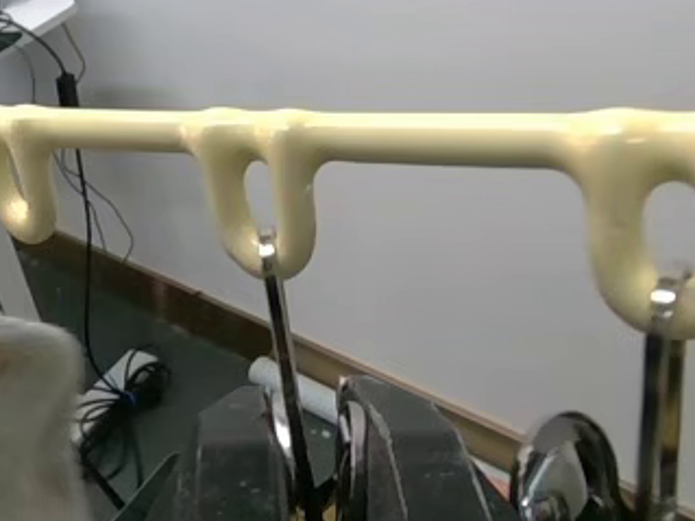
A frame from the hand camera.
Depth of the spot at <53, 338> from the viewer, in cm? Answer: 19.3 cm
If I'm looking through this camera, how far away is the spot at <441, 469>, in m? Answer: 0.078 m
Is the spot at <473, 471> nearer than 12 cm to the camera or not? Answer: Yes
